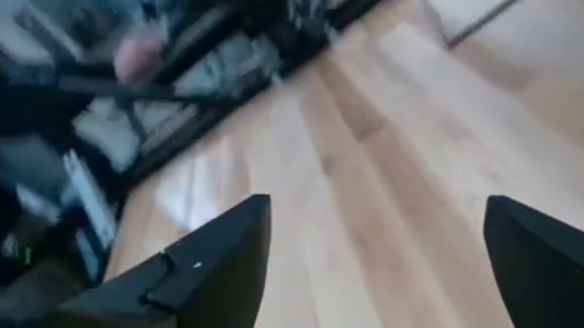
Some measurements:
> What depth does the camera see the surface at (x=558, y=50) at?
Maybe 37.7 centimeters.
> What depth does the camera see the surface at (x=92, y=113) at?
Maybe 78.9 centimeters.
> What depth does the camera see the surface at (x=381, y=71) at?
Maybe 55.1 centimeters.
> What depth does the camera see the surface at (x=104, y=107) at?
Maybe 77.5 centimeters.
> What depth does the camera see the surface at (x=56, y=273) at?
Maybe 79.3 centimeters.
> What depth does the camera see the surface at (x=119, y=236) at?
Maybe 69.5 centimeters.
